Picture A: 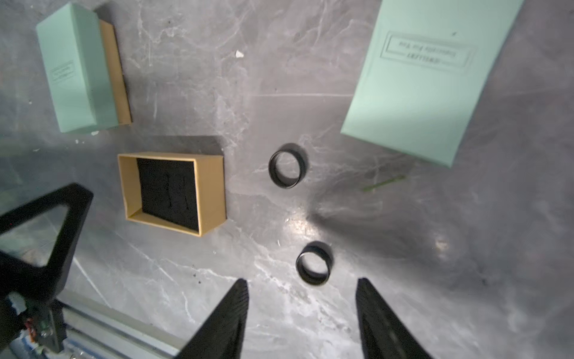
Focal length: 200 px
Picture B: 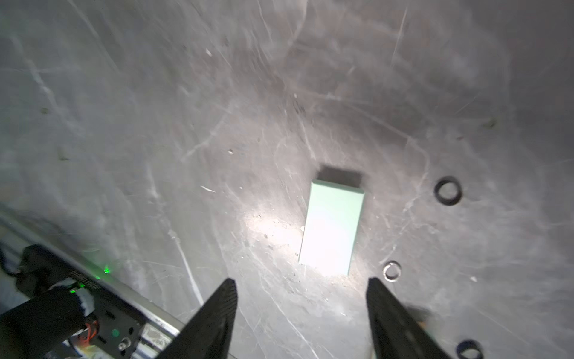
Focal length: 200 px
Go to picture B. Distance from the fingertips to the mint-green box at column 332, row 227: 10.6 cm.
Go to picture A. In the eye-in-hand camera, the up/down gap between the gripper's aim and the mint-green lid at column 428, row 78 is 8.4 cm up.
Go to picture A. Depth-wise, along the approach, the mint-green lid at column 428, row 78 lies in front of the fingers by 3.3 cm.
